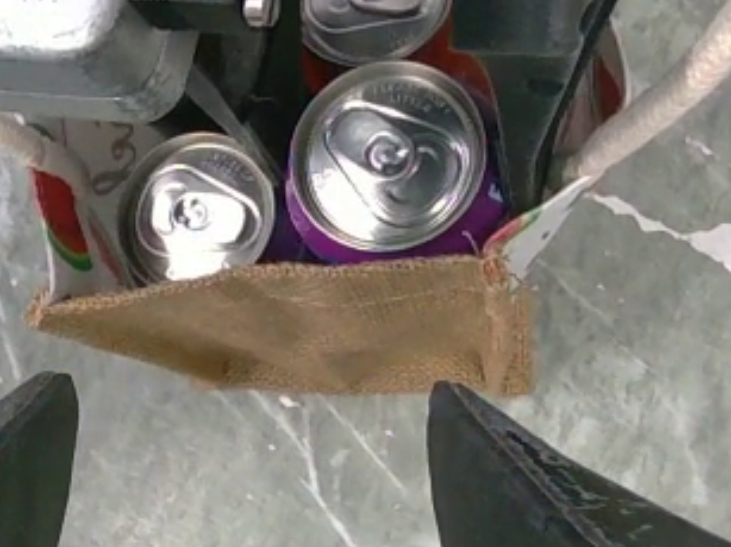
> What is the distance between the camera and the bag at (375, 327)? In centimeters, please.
29.8
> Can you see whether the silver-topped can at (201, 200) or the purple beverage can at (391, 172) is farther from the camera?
silver-topped can
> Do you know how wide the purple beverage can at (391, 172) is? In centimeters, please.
5.3
